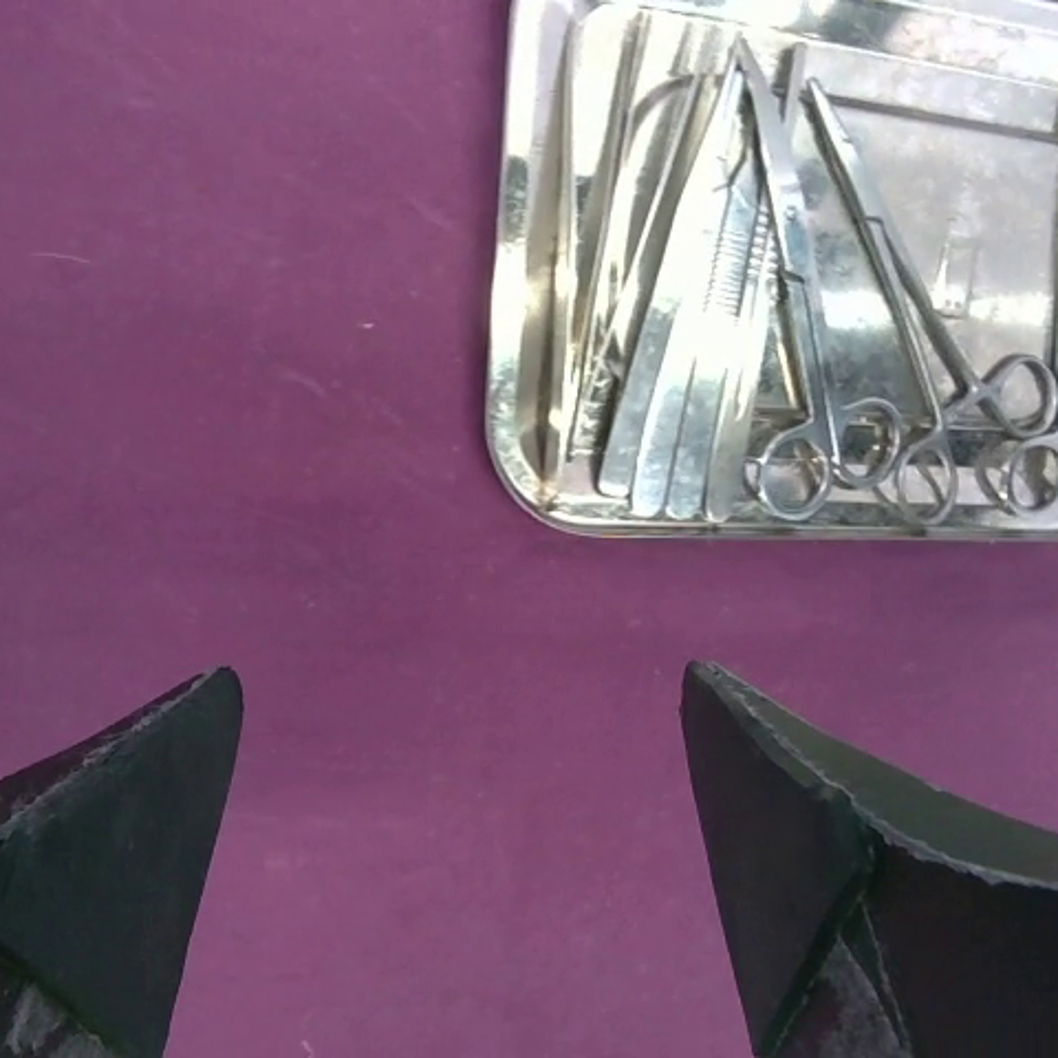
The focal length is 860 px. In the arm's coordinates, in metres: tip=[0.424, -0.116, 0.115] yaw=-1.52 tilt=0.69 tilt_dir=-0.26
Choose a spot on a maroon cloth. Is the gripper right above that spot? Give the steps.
Maroon cloth: pixel (139, 265)
Spot straight below the gripper: (391, 560)
Gap right in the picture ≈ -0.060 m
Gap up in the picture ≈ 0.077 m
Picture right, in the arm's axes = (cos(yaw), sin(yaw)) = (cos(-1.52), sin(-1.52)) = (0.051, -0.999)
Picture up, in the arm's axes = (-sin(yaw), cos(yaw)) = (0.999, 0.051)
Move = gap right × picture right + gap up × picture up = -0.060 × (0.051, -0.999) + 0.077 × (0.999, 0.051) = (0.074, 0.064) m
New position = tip + move = (0.424, -0.116) + (0.074, 0.064) = (0.498, -0.052) m
Length of the move = √(0.074² + 0.064²) = 0.098 m
Lined up (within 0.02 m)? 0.098 ≥ 0.02, so no
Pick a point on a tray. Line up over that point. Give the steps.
Tray: pixel (948, 98)
Spot straight below the gripper: (391, 560)
Gap right in the picture ≈ 0.170 m
Gap up in the picture ≈ 0.134 m
Picture right, in the arm's axes = (cos(yaw), sin(yaw)) = (cos(-1.52), sin(-1.52)) = (0.051, -0.999)
Picture up, in the arm's axes = (-sin(yaw), cos(yaw)) = (0.999, 0.051)
Move = gap right × picture right + gap up × picture up = 0.170 × (0.051, -0.999) + 0.134 × (0.999, 0.051) = (0.143, -0.163) m
New position = tip + move = (0.424, -0.116) + (0.143, -0.163) = (0.567, -0.279) m
Length of the move = √(0.143² + (-0.163)²) = 0.217 m
Already lined up (within 0.02 m)? 0.217 ≥ 0.02, so no
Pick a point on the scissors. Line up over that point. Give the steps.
Scissors: pixel (909, 298)
Spot straight below the gripper: (391, 560)
Gap right in the picture ≈ 0.163 m
Gap up in the picture ≈ 0.075 m
Picture right, in the arm's axes = (cos(yaw), sin(yaw)) = (cos(-1.52), sin(-1.52)) = (0.051, -0.999)
Picture up, in the arm's axes = (-sin(yaw), cos(yaw)) = (0.999, 0.051)
Move = gap right × picture right + gap up × picture up = 0.163 × (0.051, -0.999) + 0.075 × (0.999, 0.051) = (0.083, -0.159) m
New position = tip + move = (0.424, -0.116) + (0.083, -0.159) = (0.507, -0.275) m
Length of the move = √(0.083² + (-0.159)²) = 0.179 m
Already lined up (within 0.02 m)? 0.179 ≥ 0.02, so no
